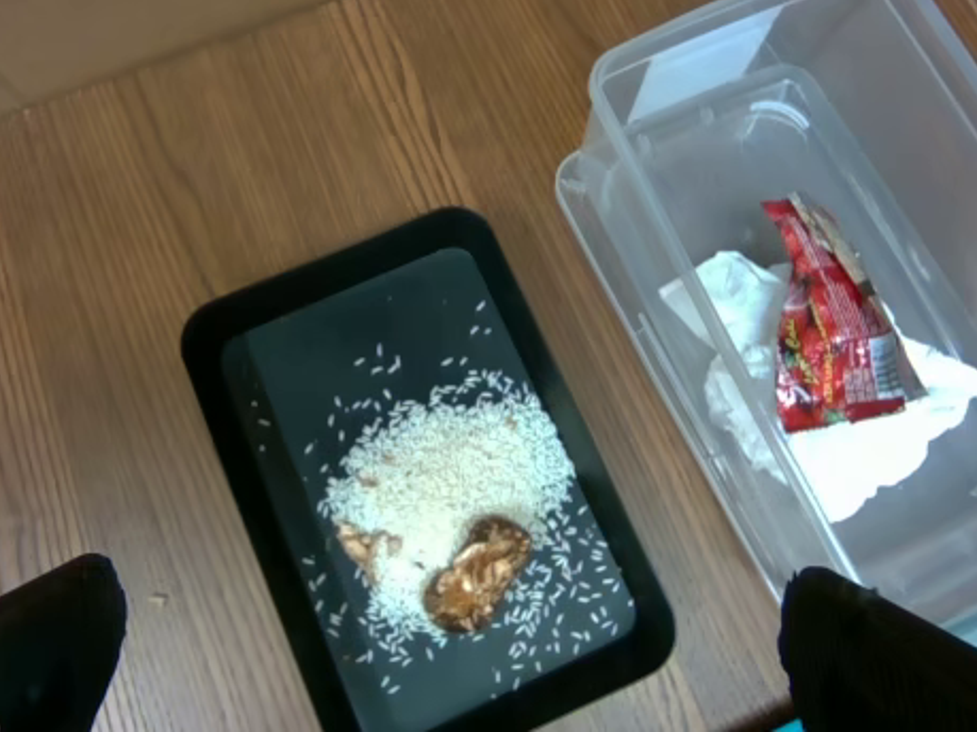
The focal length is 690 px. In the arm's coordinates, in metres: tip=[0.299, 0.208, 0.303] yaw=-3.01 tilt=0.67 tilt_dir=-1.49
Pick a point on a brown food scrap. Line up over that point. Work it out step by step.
Brown food scrap: at (465, 592)
Where the gripper would land: (428, 525)
Offset right in the picture ≈ 0.020 m
Offset up in the picture ≈ -0.036 m
Picture right, in the arm's axes = (cos(yaw), sin(yaw)) = (cos(-3.01), sin(-3.01)) = (-0.991, -0.131)
Picture up, in the arm's axes = (-sin(yaw), cos(yaw)) = (0.131, -0.991)
Move = offset right × picture right + offset up × picture up = 0.020 × (-0.991, -0.131) + (-0.036) × (0.131, -0.991) = (-0.025, 0.033) m
Goal = tip + move = (0.299, 0.208) + (-0.025, 0.033) = (0.274, 0.241) m
Distance to move = √((-0.025)² + 0.033²) = 0.041 m
Already lined up (within 0.02 m)? 0.041 ≥ 0.02, so no
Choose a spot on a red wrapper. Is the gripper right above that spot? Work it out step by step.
Red wrapper: at (843, 373)
Where the gripper would land: (428, 525)
Offset right in the picture ≈ 0.214 m
Offset up in the picture ≈ 0.081 m
Picture right, in the arm's axes = (cos(yaw), sin(yaw)) = (cos(-3.01), sin(-3.01)) = (-0.991, -0.131)
Picture up, in the arm's axes = (-sin(yaw), cos(yaw)) = (0.131, -0.991)
Move = offset right × picture right + offset up × picture up = 0.214 × (-0.991, -0.131) + 0.081 × (0.131, -0.991) = (-0.201, -0.108) m
Goal = tip + move = (0.299, 0.208) + (-0.201, -0.108) = (0.098, 0.100) m
Distance to move = √((-0.201)² + (-0.108)²) = 0.228 m
Lined up (within 0.02 m)? 0.228 ≥ 0.02, so no
